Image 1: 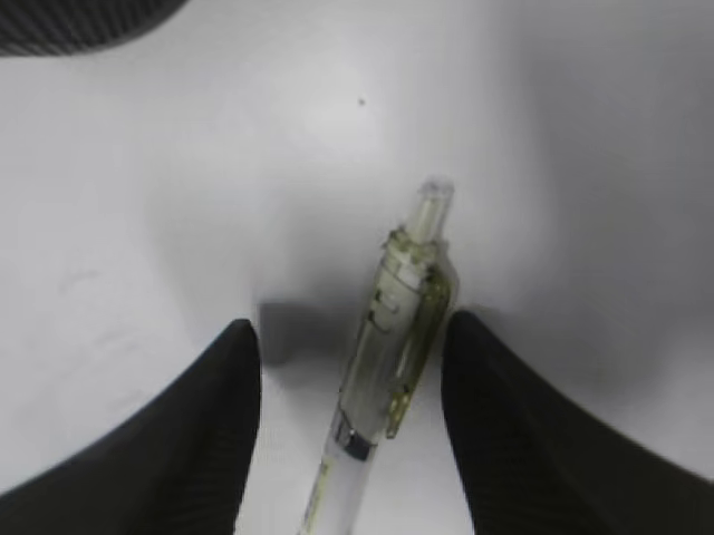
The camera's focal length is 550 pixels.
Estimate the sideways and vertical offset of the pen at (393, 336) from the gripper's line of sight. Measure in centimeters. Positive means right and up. (0.8, 1.1)
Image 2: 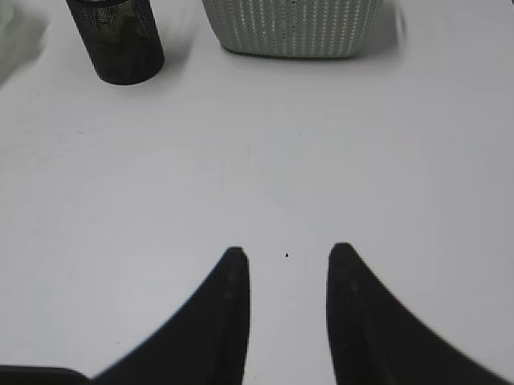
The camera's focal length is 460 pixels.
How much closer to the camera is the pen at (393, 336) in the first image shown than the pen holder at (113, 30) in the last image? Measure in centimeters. 33.8
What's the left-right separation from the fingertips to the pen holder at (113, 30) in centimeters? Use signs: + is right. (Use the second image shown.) -16.4
